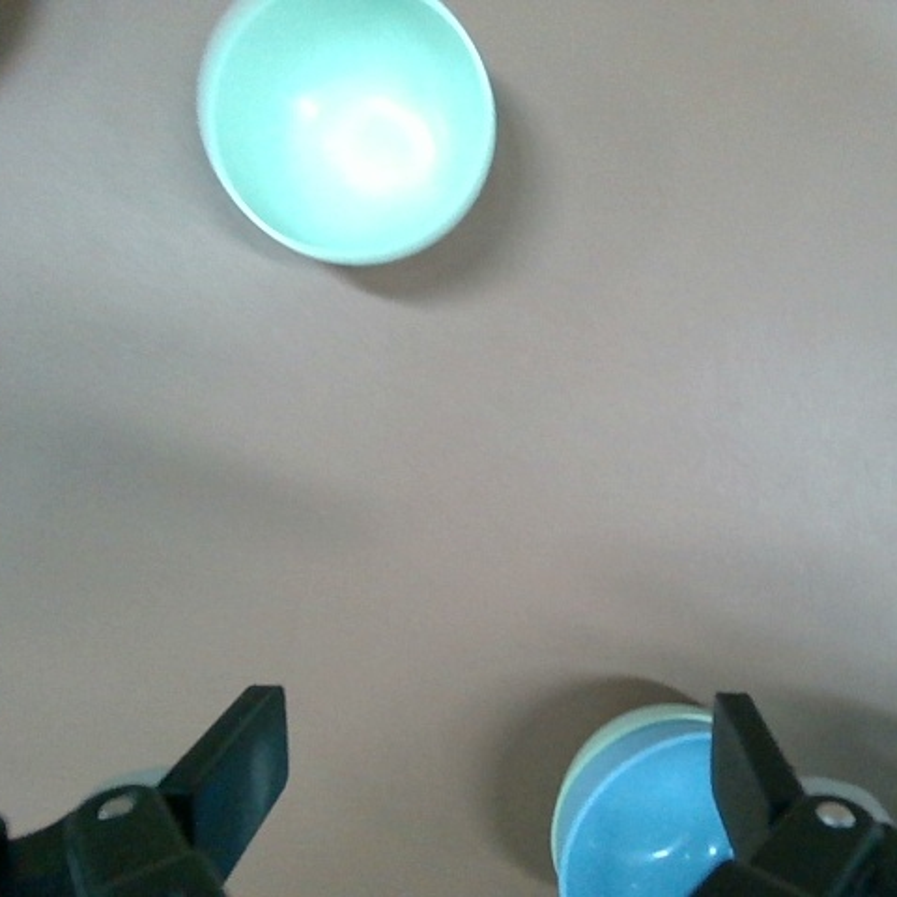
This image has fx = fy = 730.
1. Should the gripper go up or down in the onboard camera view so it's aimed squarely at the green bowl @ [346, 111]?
up
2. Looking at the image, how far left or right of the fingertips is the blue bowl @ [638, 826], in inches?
right 2.4 inches
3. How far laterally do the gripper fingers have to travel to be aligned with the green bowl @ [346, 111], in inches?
left 3.7 inches
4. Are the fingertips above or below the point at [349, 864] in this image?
above
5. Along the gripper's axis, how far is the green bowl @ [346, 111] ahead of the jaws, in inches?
about 9.3 inches
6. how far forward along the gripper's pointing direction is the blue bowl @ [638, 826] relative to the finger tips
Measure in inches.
about 8.9 inches
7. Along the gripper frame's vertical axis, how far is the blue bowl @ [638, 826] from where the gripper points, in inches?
down 6.5 inches
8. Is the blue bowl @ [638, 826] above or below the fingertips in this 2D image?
below
